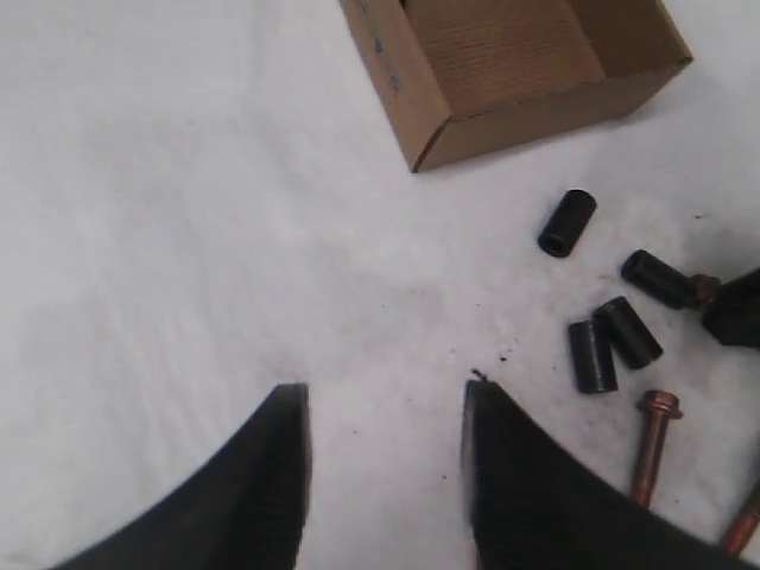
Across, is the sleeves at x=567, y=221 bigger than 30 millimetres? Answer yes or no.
No.
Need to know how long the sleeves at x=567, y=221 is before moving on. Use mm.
38 millimetres.
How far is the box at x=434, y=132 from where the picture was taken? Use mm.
270 millimetres.
